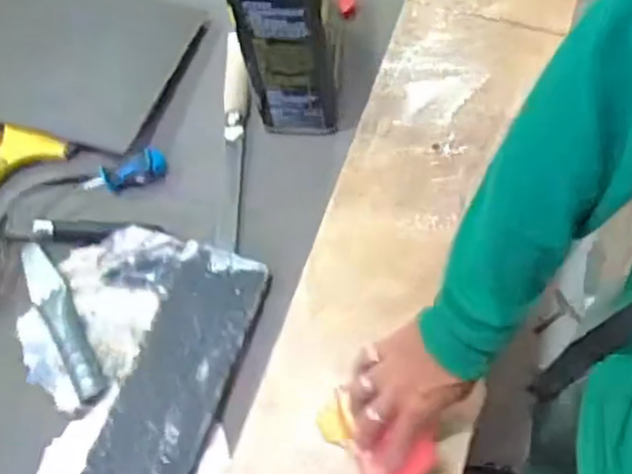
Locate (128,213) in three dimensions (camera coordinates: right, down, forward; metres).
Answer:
(-0.194, -0.025, 0.792)

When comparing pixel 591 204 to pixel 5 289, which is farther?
pixel 5 289

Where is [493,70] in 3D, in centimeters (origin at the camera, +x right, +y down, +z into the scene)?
(21.1, -19.8, 82.0)

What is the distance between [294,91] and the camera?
2.455ft

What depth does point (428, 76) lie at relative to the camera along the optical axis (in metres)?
0.817

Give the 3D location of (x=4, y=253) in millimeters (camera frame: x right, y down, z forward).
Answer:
(-320, 16, 799)

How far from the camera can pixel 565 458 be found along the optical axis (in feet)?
2.949

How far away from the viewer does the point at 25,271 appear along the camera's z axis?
794 mm

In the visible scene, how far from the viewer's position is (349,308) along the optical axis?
2.349 ft

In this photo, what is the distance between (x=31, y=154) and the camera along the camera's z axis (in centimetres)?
83.0

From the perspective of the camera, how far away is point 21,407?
75.7 cm

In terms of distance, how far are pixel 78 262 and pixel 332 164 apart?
28.6cm

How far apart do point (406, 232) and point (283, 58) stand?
0.715 ft

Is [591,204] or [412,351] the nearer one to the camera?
[591,204]

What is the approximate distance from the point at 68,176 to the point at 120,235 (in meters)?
0.102

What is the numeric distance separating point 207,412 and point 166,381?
50 millimetres

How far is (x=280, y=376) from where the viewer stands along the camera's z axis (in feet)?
2.272

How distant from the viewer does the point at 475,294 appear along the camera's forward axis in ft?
1.688

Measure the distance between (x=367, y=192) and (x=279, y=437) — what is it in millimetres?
262

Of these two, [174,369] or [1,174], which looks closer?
[174,369]

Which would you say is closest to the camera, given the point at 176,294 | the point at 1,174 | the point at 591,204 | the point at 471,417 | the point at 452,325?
the point at 591,204

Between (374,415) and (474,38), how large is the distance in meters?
0.480

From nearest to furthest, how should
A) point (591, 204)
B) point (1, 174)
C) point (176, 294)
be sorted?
point (591, 204) → point (176, 294) → point (1, 174)
